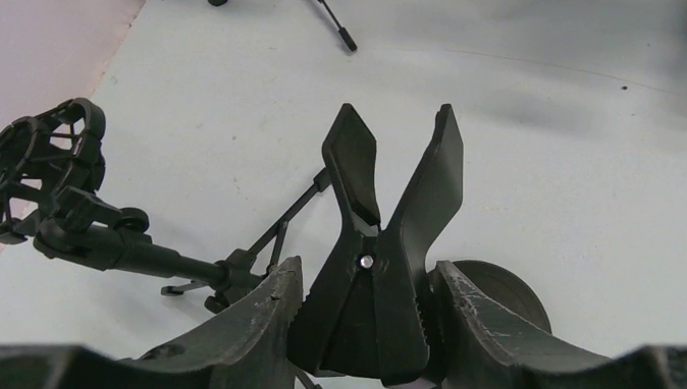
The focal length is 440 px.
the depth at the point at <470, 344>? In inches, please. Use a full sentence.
From the lens, the point at <470, 344> is about 3.5 in away.
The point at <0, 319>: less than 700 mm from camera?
Yes.
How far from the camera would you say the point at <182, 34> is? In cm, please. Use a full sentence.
The distance between the lens and the point at <182, 34> is 54.7 cm.
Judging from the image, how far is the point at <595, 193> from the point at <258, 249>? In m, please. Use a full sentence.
The vector from the point at <595, 193> to the point at <258, 249> has a length of 0.259 m.
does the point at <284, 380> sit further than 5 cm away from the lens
Yes.
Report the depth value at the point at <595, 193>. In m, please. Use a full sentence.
In camera coordinates, the point at <595, 193> has a depth of 0.302 m.
